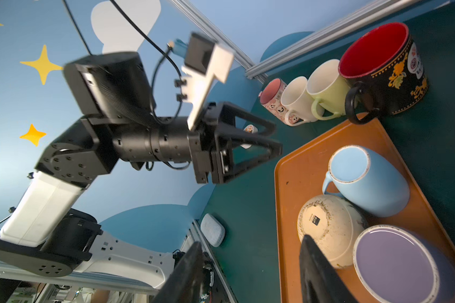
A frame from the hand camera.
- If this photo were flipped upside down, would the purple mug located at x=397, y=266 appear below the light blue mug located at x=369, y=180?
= no
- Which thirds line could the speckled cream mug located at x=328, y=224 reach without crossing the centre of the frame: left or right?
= right
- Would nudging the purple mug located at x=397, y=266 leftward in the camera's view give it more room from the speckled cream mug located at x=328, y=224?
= no
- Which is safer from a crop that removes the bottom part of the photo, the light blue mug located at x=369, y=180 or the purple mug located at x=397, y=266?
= the light blue mug
